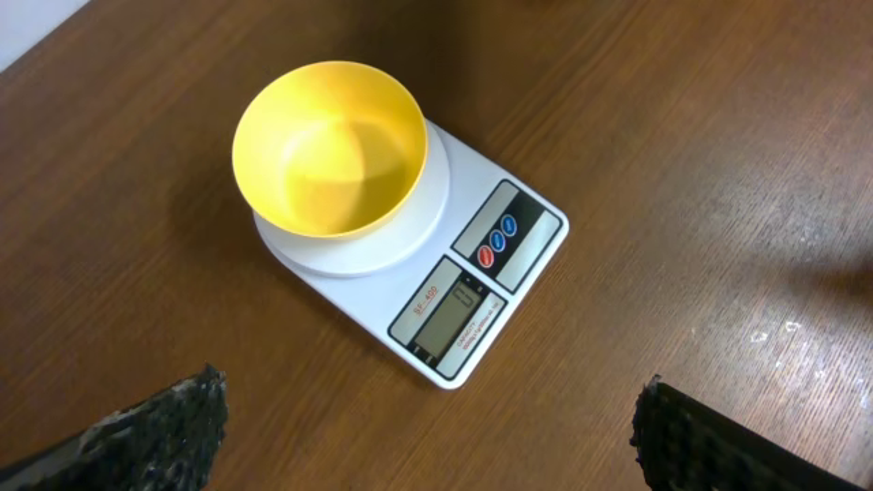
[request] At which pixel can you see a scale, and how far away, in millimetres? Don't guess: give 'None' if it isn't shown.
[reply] column 476, row 295, 310mm
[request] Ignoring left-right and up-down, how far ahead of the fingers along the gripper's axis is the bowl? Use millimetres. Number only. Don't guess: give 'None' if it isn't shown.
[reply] 243
